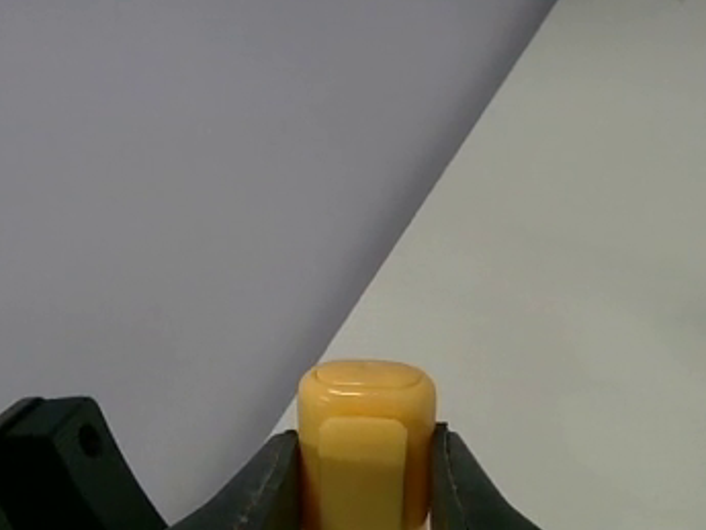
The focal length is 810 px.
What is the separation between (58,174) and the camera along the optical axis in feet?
1.75

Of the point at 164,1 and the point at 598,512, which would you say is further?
the point at 164,1

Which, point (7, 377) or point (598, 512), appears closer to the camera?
point (598, 512)

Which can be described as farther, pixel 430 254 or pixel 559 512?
pixel 430 254

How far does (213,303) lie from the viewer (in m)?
0.60

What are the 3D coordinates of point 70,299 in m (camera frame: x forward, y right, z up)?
(0.551, -0.188, -0.024)

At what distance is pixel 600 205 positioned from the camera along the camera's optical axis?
466 mm

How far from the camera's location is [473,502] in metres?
0.10

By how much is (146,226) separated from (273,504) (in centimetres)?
47.8

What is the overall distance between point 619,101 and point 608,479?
0.25 metres

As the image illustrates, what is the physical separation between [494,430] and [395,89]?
11.83 inches

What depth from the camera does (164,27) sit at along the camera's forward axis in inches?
21.45

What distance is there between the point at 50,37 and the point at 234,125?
0.414 ft

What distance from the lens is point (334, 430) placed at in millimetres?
133

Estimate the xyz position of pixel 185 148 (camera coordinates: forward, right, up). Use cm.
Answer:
(56.6, -11.3, 7.7)

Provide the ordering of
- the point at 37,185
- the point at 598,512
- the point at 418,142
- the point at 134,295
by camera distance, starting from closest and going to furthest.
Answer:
1. the point at 598,512
2. the point at 37,185
3. the point at 134,295
4. the point at 418,142

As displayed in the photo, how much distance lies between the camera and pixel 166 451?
60.2 centimetres

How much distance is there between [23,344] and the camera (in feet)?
1.78

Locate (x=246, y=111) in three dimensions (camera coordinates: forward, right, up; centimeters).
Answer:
(58.0, -7.3, 10.5)

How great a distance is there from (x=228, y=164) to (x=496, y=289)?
21.3 centimetres

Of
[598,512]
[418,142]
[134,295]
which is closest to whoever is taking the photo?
[598,512]

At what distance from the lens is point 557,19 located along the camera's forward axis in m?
0.62

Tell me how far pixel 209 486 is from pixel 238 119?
0.908 feet
